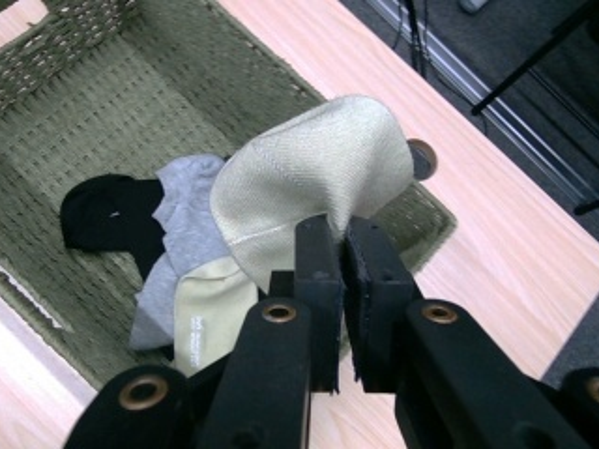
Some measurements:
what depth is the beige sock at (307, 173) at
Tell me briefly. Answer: 11.8 cm or so.
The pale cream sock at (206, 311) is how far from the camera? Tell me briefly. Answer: 36.2 cm or so.
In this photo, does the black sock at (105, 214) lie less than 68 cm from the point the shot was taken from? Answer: yep
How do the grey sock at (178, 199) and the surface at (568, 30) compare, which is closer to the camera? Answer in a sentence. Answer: I'd say the grey sock at (178, 199).
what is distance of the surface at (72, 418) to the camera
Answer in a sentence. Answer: Its depth is about 35.5 cm.
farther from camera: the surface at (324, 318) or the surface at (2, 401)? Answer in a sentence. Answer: The surface at (2, 401) lies farther out.
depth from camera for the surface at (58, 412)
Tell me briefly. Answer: About 35.4 cm from the camera.
